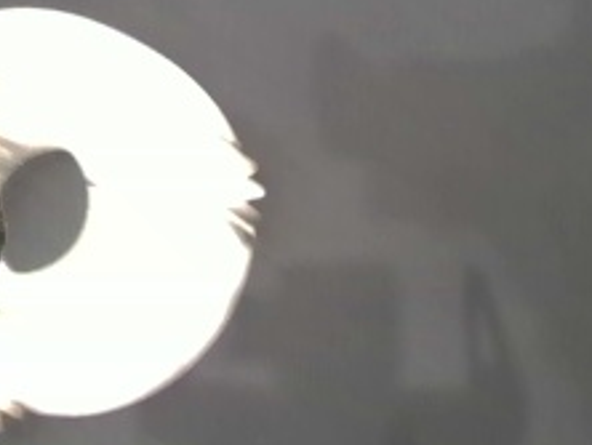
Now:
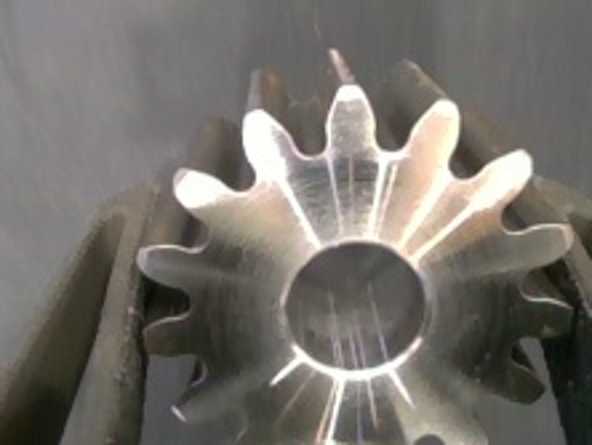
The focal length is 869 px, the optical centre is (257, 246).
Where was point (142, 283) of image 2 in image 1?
on the gripper
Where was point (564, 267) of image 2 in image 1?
on the gripper
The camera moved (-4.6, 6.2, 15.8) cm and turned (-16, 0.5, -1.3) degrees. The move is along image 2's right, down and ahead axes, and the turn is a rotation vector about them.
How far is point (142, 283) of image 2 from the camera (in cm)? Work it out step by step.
In image 1: it moves with the camera, so can't triangulate
Depth by eye: about 10.0 cm
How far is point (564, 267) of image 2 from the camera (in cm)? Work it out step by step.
In image 1: it moves with the camera, so can't triangulate
Depth by eye: about 10.0 cm
